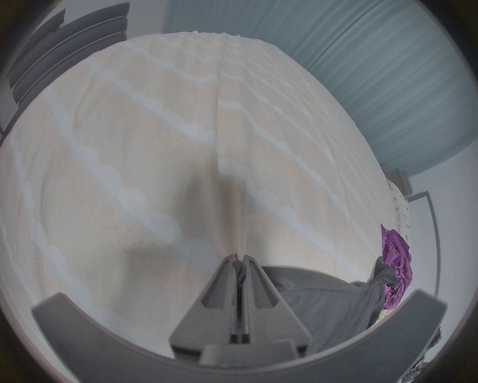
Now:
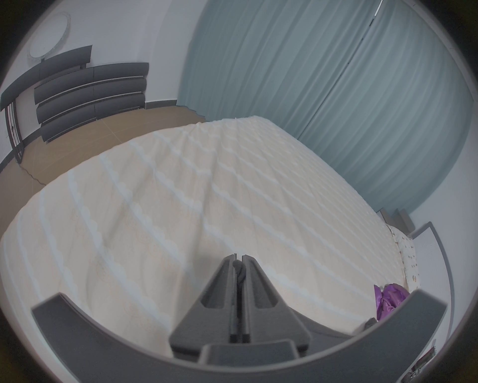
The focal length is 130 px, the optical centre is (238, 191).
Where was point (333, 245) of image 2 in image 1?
[351, 166]
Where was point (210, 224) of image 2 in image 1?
[223, 97]
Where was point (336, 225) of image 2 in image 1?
[351, 150]
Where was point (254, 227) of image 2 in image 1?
[277, 114]
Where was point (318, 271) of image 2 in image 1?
[343, 183]
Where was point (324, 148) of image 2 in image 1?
[333, 87]
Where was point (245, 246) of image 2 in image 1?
[270, 128]
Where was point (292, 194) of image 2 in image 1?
[309, 105]
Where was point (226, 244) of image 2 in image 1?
[246, 120]
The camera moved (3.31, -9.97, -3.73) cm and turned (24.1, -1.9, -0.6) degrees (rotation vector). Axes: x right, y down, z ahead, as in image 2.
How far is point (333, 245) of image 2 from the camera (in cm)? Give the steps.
In image 1: (351, 166)
Lens distortion: too large to triangulate
Depth by eye ≈ 29.0 cm
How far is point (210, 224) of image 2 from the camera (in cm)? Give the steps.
In image 1: (223, 97)
Lens distortion: too large to triangulate
Depth by eye ≈ 20.2 cm
